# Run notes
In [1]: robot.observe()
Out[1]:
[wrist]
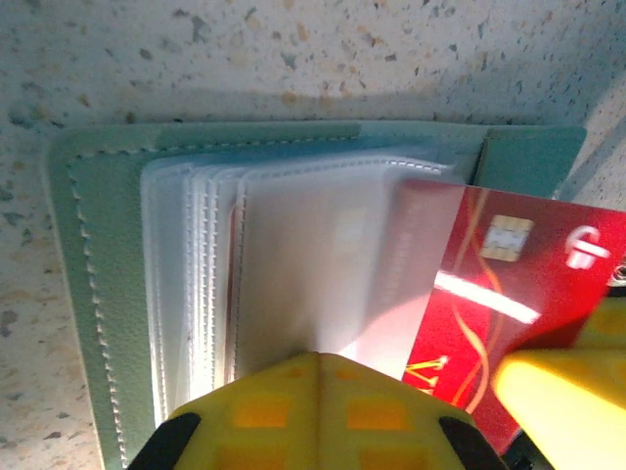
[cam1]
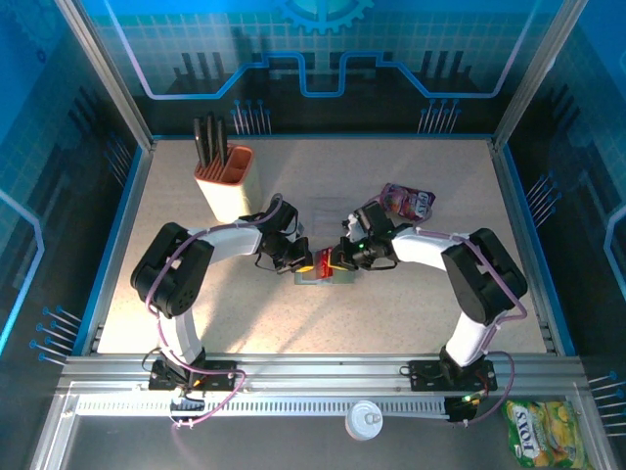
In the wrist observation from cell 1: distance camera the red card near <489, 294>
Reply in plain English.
About 93 mm.
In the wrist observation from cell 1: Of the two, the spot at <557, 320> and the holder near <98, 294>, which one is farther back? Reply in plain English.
I think the spot at <557, 320>.
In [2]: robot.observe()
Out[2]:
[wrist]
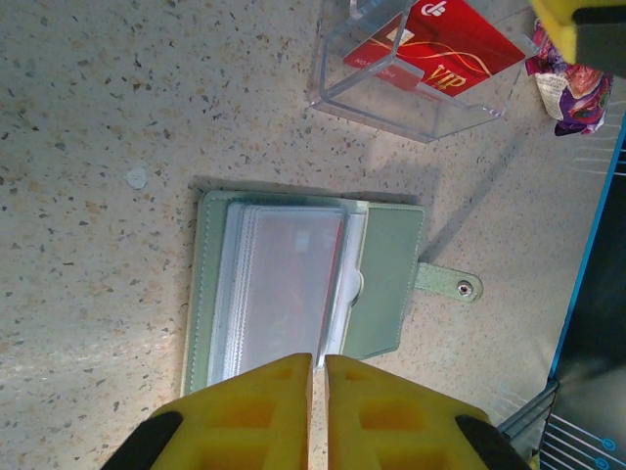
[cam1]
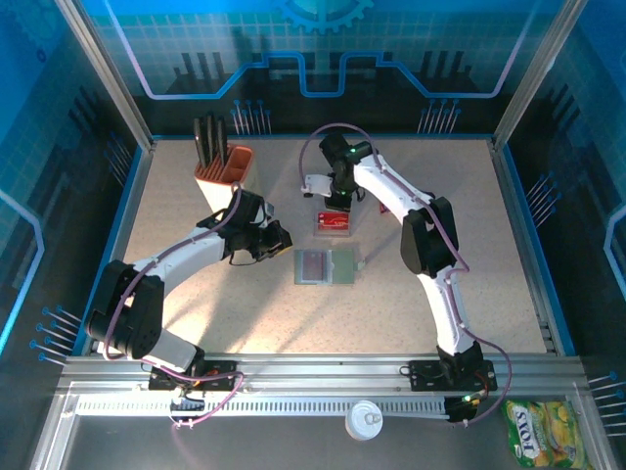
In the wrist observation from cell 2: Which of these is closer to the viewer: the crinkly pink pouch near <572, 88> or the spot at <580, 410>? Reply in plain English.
The nearer one is the crinkly pink pouch near <572, 88>.
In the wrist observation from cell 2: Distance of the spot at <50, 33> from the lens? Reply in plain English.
About 115 mm.
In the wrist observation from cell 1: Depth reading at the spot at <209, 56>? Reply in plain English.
I'd estimate 62 mm.
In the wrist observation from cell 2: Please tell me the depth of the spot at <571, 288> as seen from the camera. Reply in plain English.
Maybe 576 mm.
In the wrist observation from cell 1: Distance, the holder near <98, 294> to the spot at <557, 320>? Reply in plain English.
It's about 101 mm.
